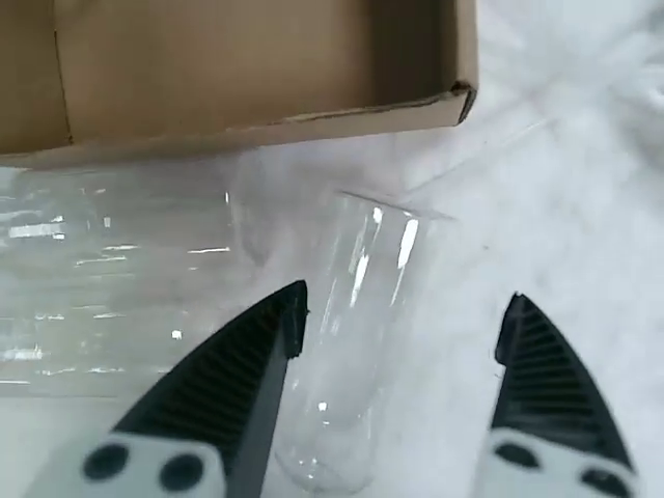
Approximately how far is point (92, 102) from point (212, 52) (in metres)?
0.06

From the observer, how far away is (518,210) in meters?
0.17

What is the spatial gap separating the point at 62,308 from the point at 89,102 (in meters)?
0.09

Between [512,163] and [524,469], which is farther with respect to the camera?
[512,163]

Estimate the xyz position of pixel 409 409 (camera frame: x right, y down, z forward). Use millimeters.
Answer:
(26, 62, 182)

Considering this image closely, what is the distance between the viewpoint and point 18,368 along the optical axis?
0.22m

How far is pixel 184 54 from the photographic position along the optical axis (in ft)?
0.62

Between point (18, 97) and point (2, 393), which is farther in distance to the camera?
point (2, 393)

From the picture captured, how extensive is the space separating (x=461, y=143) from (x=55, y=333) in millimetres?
194

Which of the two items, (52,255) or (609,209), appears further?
(52,255)

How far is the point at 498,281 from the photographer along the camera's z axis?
0.17m

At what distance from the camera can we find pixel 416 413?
0.18 m

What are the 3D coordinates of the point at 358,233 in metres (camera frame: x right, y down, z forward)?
(0.006, -0.006, 0.182)

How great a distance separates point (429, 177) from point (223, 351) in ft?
0.34

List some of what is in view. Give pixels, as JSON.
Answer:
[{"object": "cardboard box", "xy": [259, 127]}, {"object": "clear bottle", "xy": [358, 343]}]

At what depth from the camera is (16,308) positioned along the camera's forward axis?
0.21 metres

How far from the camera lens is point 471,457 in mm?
179

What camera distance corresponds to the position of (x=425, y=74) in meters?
0.17
